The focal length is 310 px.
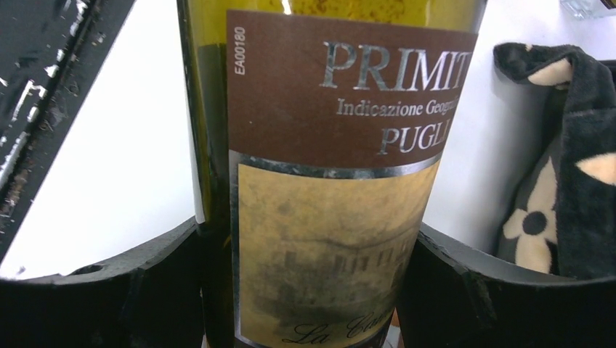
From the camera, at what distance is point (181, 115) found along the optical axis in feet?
0.86

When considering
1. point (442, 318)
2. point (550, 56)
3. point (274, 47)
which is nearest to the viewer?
point (274, 47)

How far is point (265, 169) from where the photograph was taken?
66 mm

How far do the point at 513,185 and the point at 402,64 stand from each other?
0.50 meters

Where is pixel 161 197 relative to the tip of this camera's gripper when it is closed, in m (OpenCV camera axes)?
(-0.124, 0.003, 0.123)

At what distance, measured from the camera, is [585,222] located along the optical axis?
297mm

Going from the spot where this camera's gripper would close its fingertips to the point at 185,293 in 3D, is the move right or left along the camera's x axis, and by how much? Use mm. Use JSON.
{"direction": "left", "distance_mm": 36}

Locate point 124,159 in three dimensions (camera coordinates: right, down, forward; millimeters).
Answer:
(-147, -13, 253)

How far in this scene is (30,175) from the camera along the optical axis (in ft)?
0.77

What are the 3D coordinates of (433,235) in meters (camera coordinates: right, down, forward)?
(0.042, 0.020, 0.102)

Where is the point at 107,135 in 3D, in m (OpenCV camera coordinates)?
(-0.156, -0.031, 0.245)

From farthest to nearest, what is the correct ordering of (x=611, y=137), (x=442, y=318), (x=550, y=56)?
(x=550, y=56), (x=611, y=137), (x=442, y=318)

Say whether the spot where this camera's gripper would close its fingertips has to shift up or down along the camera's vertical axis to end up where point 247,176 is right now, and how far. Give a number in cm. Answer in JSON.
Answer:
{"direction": "up", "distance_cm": 1.6}

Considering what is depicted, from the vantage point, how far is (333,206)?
6.8 centimetres

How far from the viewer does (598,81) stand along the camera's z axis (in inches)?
11.76

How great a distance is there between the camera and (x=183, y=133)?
10.48 inches

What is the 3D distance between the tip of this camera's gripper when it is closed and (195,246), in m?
0.06

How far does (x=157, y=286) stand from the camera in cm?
7.9

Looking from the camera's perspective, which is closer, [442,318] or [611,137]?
[442,318]

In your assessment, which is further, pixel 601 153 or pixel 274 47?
pixel 601 153

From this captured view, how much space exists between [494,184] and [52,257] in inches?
20.17

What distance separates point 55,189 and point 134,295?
9.19 inches

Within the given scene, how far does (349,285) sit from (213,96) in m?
0.06

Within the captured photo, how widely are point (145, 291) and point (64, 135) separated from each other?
22.4 cm

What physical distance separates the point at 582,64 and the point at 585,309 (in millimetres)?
368

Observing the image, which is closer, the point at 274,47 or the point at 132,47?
the point at 274,47

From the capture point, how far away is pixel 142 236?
274mm
